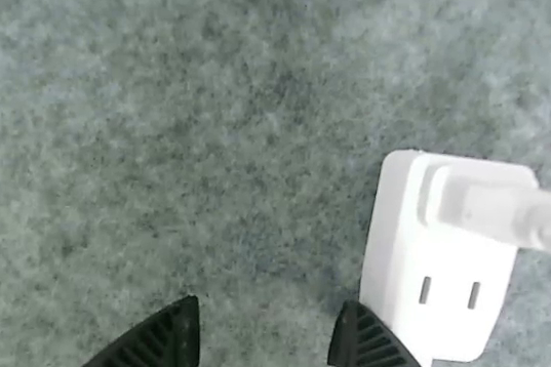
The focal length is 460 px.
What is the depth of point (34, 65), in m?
0.12
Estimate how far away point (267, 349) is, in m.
0.13
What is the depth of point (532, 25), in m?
0.12
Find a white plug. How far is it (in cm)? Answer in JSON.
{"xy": [453, 217], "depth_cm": 10.0}
